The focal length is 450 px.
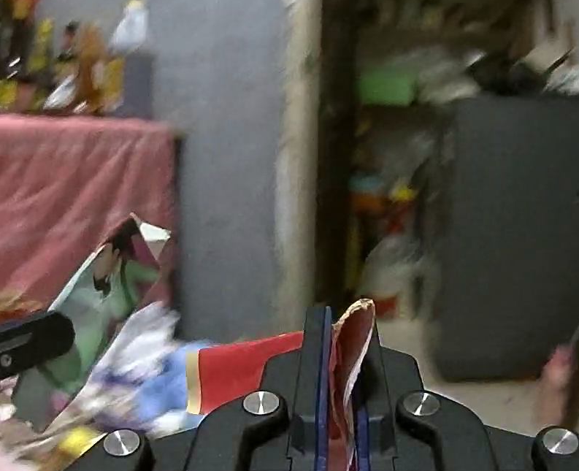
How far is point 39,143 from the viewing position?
0.493 metres

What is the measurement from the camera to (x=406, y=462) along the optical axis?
73 millimetres

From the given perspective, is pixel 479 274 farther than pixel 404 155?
No

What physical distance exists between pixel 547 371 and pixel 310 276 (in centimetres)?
64.5

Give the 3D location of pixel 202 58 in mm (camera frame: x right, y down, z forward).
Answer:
(-182, -353, 850)

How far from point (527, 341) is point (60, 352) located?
4.286 feet

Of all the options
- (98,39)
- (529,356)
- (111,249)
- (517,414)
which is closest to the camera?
(111,249)

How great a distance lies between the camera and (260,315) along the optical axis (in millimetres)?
930

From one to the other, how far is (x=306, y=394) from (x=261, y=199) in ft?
2.624

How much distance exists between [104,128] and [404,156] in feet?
5.090

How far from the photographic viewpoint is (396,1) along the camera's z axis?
1.887 m

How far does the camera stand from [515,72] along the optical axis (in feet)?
3.741

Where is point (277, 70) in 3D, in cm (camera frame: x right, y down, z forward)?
(-2.8, -31.6, 82.4)

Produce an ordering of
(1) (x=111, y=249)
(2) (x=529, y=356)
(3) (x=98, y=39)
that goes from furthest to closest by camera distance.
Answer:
(2) (x=529, y=356) > (3) (x=98, y=39) > (1) (x=111, y=249)

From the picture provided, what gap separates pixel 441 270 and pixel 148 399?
107.1 cm

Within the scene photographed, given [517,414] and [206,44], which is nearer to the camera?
[206,44]

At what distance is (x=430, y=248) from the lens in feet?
4.982

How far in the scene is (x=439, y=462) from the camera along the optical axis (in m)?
0.069

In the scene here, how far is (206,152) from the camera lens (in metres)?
0.886

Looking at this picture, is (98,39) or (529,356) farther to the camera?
(529,356)

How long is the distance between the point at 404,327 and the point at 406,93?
993 mm

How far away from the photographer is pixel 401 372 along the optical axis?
0.326 ft

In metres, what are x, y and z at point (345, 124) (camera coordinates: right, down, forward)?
(0.206, -0.410, 1.621)
